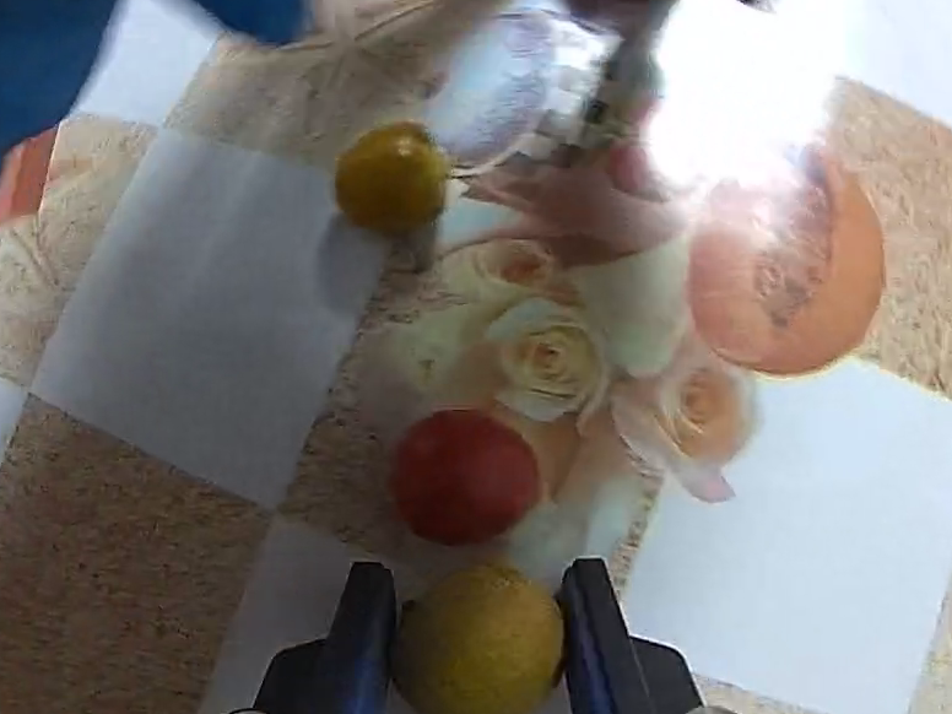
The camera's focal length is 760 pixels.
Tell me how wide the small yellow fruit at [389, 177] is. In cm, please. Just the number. 2.2
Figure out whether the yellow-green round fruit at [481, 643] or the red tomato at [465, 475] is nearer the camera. yellow-green round fruit
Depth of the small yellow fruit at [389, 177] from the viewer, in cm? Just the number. 13.8
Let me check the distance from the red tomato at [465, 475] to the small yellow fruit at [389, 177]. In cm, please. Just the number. 5.7
